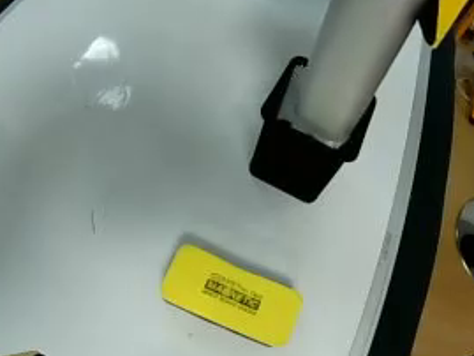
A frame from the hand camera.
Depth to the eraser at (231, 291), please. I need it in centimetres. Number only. 28.5
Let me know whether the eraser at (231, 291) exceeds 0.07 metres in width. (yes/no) no
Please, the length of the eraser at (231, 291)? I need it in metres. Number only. 0.110
